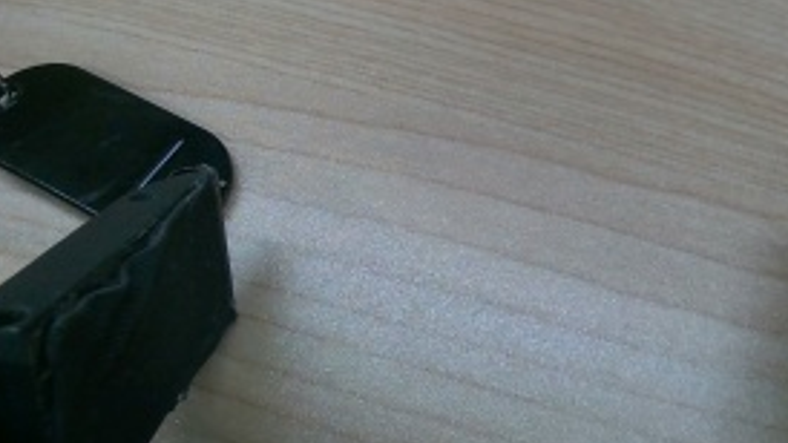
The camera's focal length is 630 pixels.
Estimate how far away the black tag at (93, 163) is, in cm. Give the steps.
Physical span ≈ 2.1 cm
Edge pixels: (72, 205), (128, 94)
Span in pixels = √((128 − 72)² + (205 − 94)²) = 124 px
Depth = focal length × physical span / span in pixels = 630 × 2.1 / 124 = 10.7 cm
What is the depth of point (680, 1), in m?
0.12
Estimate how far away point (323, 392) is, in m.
0.09
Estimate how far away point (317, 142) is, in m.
0.11
